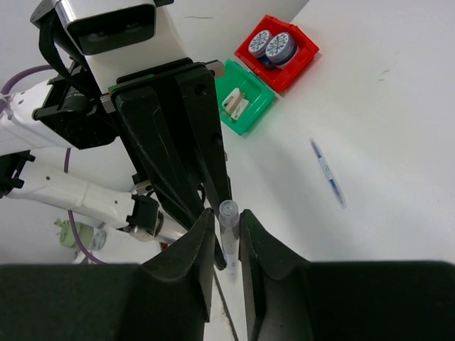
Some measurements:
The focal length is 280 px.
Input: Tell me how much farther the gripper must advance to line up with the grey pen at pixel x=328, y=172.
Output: 23.2 centimeters
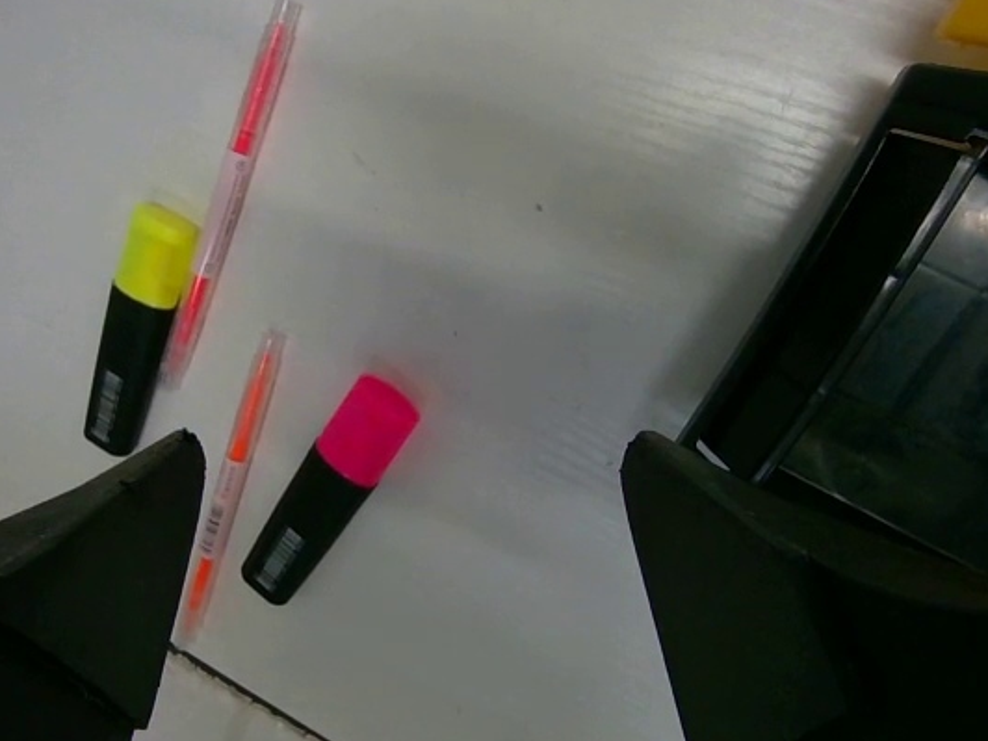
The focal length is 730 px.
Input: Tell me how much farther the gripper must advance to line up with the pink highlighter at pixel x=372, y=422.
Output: 6.2 centimeters
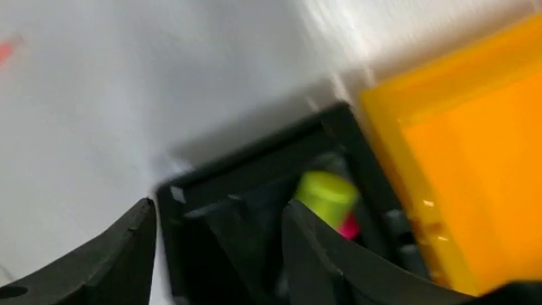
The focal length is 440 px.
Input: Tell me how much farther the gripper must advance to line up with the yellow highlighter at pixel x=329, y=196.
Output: 5.2 centimeters
